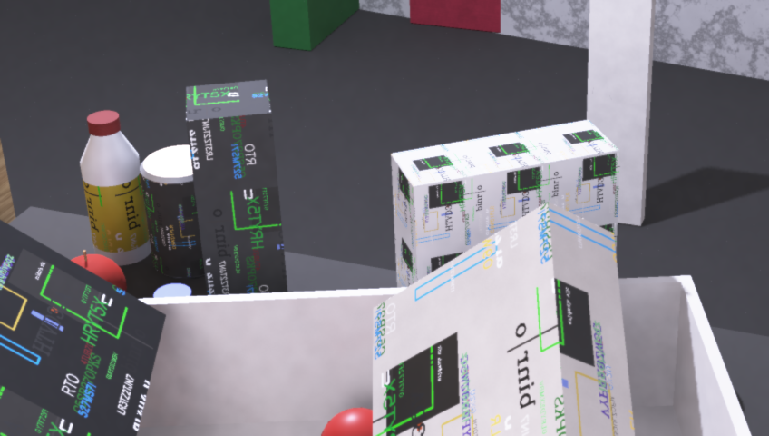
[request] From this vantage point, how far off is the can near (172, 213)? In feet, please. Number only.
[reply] 4.3
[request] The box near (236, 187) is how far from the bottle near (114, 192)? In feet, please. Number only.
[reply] 0.7
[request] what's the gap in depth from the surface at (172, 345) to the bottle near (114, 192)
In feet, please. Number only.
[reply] 0.8
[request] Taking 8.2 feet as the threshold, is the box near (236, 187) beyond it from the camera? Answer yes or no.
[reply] No.
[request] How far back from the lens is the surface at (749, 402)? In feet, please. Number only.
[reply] 3.8
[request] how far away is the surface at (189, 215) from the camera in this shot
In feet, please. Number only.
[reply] 4.3
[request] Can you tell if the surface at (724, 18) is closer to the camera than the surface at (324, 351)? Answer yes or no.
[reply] No.
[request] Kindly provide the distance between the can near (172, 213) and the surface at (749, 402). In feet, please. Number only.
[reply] 1.8
